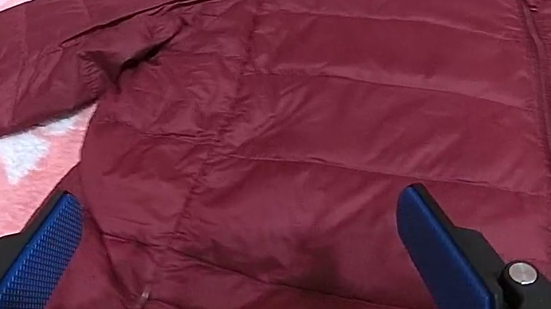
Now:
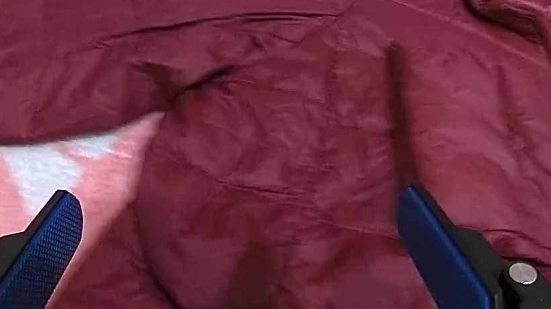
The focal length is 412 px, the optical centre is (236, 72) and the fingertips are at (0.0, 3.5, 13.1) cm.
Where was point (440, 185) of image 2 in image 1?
[352, 112]
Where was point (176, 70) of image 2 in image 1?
[112, 53]
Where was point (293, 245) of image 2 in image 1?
[200, 176]
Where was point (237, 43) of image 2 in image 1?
[167, 25]
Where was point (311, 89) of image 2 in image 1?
[228, 49]
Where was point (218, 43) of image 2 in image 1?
[150, 27]
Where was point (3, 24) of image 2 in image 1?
out of view
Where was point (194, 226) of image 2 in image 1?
[116, 167]
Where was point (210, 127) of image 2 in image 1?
[139, 92]
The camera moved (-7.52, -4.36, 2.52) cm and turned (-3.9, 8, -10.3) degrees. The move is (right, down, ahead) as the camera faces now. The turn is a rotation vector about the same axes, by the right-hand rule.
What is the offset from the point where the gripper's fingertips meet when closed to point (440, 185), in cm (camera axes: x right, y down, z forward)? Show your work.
Match in image 1: (352, 112)
Lens distortion: too large to triangulate
Depth by eye ≈ 18.0 cm
Right of the camera ≈ 10.1 cm
Down from the camera ≈ 5.6 cm
From the fingertips = (right, down, depth) - fingertips = (10.1, 5.6, 18.0) - (0.0, 3.5, 13.1) = (10.1, 2.1, 4.9) cm
Would closing now pinch that exact spot? no
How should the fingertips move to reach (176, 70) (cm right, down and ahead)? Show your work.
Match in image 1: (112, 53)
Lens distortion: small
Corrected for the turn = (112, 53) rotated by (3.9, -8, 10.3) degrees = (54, -6)
Shift in x = 54 - 176 = -122 px
Pixels from centre = 54 - 236 = -182 px
Depth = (focal length * move right - pixels from centre * move ahead) / shift = (412 * (-7.52) - (-182) * 2.52) / (-122) = (-3098.24 - (-458.64)) / (-122) = -2639.6 / (-122) = 21.6 cm
Right of the camera = (x - centre x) * depth / focal length = (176 - 236) * 21.6 / 412 = -3.1 cm
Down from the camera = (y - centre y) * depth / focal length = (70 - 72) * 21.6 / 412 = -0.1 cm
From the fingertips = (right, down, depth) - fingertips = (-3.1, -0.1, 21.6) - (0.0, 3.5, 13.1) = (-3.1, -3.6, 8.5) cm
Would closing now pinch that exact spot? no
